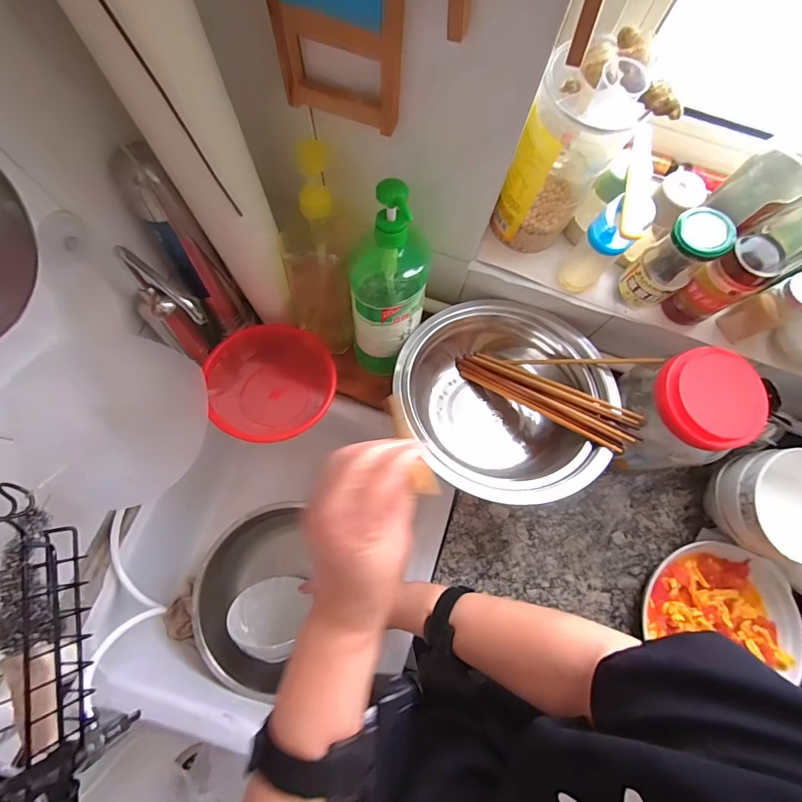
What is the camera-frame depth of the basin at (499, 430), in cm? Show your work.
Edges: (391, 394), (620, 394)
Physical size across the view ≈ 32.2 cm
Size in pixels = 620 − 391 = 229 px
Focal length ≈ 420 px
Depth = focal length × physical size / size in pixels = 420 × 32.2 / 229 = 59.1 cm
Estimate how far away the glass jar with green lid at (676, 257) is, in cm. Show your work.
Edges: (620, 300), (728, 217)
Physical size across the view ≈ 15.7 cm
Size in pixels = √((728 − 620)² + (300 − 217)²) = 136 px
Depth = focal length × physical size / size in pixels = 420 × 15.7 / 136 = 48.5 cm
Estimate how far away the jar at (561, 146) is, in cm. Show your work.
Edges: (609, 39), (530, 253)
Physical size across the view ≈ 24.9 cm
Size in pixels = √((609 − 530)² + (253 − 39)²) = 228 px
Depth = focal length × physical size / size in pixels = 420 × 24.9 / 228 = 45.9 cm
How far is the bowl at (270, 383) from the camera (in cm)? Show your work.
Edges: (204, 376), (337, 376)
Physical size across the view ≈ 18.7 cm
Size in pixels = 337 − 204 = 133 px
Depth = focal length × physical size / size in pixels = 420 × 18.7 / 133 = 59.1 cm
